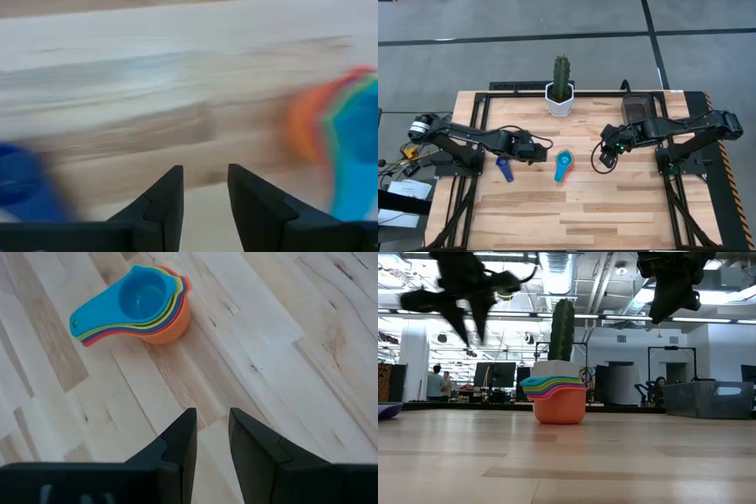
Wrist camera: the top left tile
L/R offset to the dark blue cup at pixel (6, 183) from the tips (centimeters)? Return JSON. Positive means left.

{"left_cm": 15}

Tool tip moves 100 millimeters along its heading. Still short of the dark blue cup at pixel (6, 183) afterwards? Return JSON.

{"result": false}

